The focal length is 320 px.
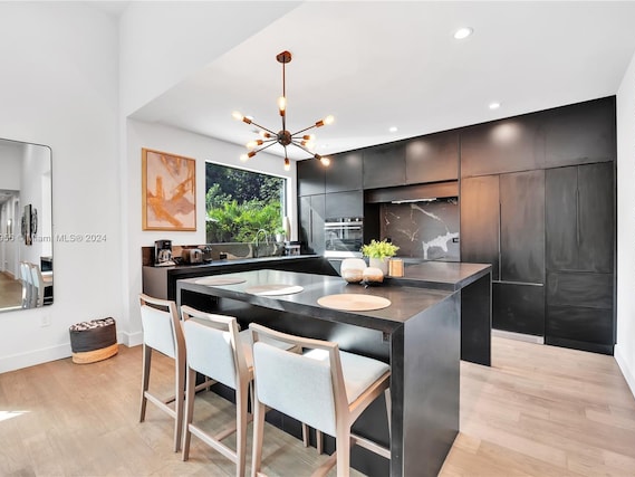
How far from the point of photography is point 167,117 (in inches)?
142

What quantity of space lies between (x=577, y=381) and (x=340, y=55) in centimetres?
324

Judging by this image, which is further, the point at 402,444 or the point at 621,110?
the point at 621,110

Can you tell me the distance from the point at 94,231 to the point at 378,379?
352 cm

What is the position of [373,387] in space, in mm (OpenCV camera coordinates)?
(239, 636, 1359)

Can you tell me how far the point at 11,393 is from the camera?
8.22 ft

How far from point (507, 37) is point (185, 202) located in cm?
367

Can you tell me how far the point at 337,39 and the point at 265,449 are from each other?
2.65 m

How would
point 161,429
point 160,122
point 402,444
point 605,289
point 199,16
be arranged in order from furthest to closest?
1. point 160,122
2. point 605,289
3. point 199,16
4. point 161,429
5. point 402,444

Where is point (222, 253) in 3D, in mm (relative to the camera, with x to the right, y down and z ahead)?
(-1371, 208, 4594)

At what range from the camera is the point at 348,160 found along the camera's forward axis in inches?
200

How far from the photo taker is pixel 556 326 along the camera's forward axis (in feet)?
11.1

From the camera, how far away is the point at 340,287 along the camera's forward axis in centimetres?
200

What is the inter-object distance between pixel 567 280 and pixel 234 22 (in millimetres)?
3939

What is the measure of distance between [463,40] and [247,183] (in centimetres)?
369

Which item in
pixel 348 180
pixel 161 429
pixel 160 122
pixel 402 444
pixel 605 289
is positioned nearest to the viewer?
pixel 402 444

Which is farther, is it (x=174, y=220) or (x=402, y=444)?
(x=174, y=220)

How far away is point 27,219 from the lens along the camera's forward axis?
10.0 ft

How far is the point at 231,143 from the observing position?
4.66 m

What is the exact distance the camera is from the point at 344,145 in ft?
15.8

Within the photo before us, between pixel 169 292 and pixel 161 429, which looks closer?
pixel 161 429

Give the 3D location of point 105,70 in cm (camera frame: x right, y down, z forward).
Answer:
(-238, -188, 358)

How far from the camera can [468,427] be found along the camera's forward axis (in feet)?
6.59
